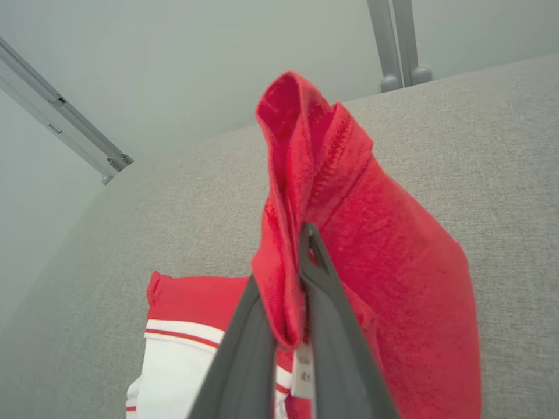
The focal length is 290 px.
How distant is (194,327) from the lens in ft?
0.81

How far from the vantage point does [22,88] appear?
2.711 feet

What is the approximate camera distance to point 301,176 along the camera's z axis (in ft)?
0.31

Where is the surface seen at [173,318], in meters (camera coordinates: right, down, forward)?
(-0.098, 0.100, 0.264)

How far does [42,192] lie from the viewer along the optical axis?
824mm

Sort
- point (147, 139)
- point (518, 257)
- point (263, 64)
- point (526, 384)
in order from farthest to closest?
1. point (147, 139)
2. point (263, 64)
3. point (518, 257)
4. point (526, 384)

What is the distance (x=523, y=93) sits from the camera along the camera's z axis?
27.5 centimetres

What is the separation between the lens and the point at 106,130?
3.350 feet

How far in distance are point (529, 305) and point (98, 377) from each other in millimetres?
386

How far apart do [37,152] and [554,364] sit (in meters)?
1.12

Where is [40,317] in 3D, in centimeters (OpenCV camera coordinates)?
(-35.4, 16.0, 41.7)

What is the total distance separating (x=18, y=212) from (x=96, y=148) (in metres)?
0.34

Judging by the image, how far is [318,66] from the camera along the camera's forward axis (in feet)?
2.15

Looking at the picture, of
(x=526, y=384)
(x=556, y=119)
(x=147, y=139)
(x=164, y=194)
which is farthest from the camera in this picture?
(x=147, y=139)

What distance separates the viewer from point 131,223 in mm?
446

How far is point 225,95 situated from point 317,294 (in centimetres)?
79.4

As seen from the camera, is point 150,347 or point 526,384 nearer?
point 526,384

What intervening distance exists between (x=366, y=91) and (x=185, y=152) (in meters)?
0.44

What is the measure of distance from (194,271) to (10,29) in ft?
3.20

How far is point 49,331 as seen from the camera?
0.38m

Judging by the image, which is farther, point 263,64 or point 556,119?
point 263,64

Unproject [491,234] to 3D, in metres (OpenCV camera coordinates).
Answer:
(0.153, 0.018, 0.203)
